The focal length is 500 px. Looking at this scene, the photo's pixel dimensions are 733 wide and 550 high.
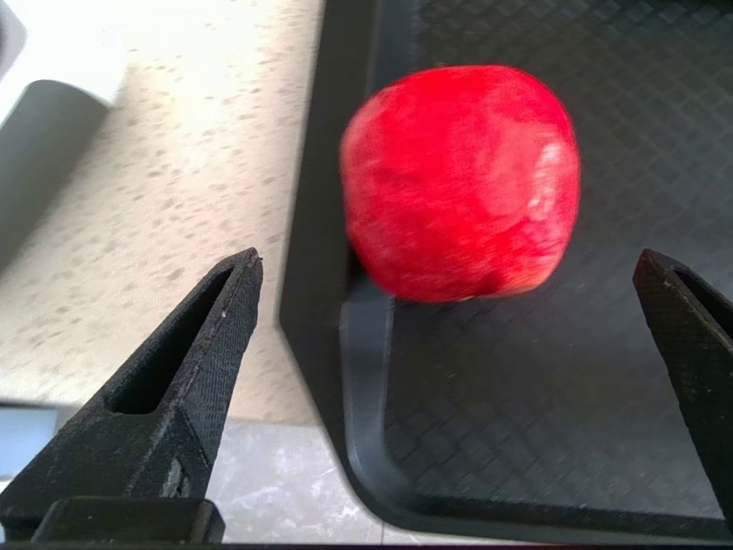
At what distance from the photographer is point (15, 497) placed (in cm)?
6.5

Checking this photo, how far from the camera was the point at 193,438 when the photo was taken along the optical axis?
3.31 inches

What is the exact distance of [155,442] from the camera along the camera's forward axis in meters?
0.07

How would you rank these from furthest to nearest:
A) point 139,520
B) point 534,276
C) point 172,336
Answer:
point 534,276, point 172,336, point 139,520

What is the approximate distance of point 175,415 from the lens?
0.255 ft

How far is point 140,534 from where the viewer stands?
5.8cm

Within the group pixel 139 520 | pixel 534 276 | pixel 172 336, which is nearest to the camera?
pixel 139 520

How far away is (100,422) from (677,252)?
0.678ft

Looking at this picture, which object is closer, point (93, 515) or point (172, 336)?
point (93, 515)

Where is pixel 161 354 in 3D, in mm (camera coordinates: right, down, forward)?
(-36, 14, 91)

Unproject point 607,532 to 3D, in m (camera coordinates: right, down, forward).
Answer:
(0.085, 0.090, 0.168)

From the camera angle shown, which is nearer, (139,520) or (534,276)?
(139,520)

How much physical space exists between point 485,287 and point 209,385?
8.6cm

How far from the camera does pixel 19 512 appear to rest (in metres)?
0.06

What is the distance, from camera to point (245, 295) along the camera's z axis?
0.11m

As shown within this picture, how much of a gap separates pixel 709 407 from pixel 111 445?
3.90 inches

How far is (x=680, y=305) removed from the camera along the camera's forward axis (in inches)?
3.81

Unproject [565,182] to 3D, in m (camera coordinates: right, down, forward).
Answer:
(0.058, -0.027, 0.142)

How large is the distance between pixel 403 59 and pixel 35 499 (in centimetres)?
22.3

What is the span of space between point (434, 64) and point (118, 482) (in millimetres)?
222

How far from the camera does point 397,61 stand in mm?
232

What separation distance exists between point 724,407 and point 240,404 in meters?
0.17
